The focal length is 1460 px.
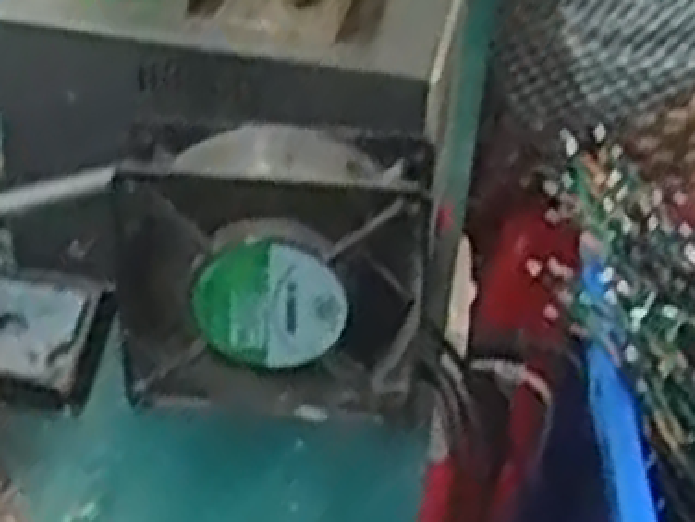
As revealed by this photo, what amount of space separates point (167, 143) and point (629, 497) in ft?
1.10

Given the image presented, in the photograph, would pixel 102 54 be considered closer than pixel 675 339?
Yes

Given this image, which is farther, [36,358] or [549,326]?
[549,326]

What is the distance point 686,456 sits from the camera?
810 mm

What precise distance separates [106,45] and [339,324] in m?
0.14

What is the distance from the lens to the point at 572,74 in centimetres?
109.4

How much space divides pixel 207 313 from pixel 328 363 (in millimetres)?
52

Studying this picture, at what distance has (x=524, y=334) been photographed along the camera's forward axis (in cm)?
76.6

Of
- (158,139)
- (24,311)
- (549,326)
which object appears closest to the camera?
(158,139)

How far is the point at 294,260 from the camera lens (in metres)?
0.55

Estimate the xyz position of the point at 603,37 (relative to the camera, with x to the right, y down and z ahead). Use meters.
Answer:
(0.188, -0.164, 1.086)

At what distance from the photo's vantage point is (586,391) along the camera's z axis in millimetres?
776

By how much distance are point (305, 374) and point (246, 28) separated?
13.9 centimetres

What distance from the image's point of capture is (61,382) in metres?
0.60

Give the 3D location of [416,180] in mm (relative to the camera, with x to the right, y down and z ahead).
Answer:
(25, -30, 538)

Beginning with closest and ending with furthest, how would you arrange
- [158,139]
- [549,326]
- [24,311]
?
[158,139] → [24,311] → [549,326]

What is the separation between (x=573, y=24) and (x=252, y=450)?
58.3 centimetres

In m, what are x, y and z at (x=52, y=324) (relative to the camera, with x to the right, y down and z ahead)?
(-0.126, 0.027, 0.619)

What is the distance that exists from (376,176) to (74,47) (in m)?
0.14

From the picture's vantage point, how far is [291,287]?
0.56 metres

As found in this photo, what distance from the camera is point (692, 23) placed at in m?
1.07

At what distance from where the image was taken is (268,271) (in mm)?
550
